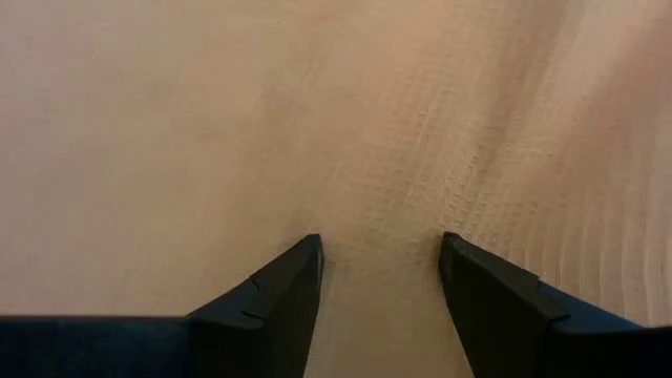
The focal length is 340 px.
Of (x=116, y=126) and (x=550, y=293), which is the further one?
(x=116, y=126)

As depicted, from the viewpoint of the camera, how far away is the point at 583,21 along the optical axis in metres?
0.120

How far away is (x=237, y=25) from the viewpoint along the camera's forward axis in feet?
0.418

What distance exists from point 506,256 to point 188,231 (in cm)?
10.6

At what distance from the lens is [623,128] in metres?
0.112

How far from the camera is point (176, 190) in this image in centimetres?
11.9

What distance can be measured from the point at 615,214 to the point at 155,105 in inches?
6.40

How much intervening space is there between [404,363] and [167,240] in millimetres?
88

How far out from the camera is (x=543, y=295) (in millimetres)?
65

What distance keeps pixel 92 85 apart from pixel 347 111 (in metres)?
0.097

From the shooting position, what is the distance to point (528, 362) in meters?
0.060

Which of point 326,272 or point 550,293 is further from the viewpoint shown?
point 326,272

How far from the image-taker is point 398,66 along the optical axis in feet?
0.396

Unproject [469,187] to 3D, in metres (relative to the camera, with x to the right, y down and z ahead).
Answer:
(0.043, -0.002, 0.112)

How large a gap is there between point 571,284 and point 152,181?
0.144 metres

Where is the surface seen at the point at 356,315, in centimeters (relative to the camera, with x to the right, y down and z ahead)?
(0.6, 3.9, 10.8)

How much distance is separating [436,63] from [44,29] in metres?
0.153

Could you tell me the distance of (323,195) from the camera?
0.377ft

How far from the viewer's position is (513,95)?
11.6 centimetres

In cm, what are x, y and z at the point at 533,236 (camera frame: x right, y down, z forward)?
(6.3, 1.4, 10.9)

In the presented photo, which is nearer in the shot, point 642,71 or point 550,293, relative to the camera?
point 550,293
